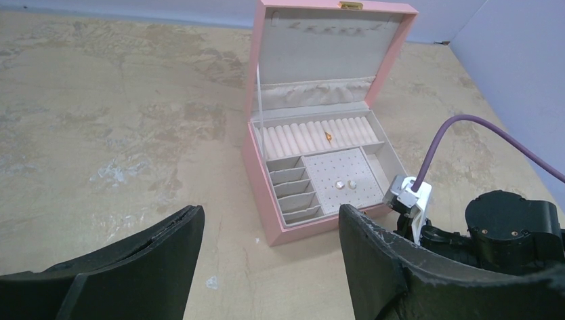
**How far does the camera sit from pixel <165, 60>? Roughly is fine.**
About 56 centimetres.

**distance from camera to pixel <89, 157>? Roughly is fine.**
Roughly 43 centimetres.

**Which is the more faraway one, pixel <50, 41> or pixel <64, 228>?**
Pixel <50, 41> is further away.

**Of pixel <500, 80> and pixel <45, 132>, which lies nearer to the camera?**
Pixel <45, 132> is the nearer one.

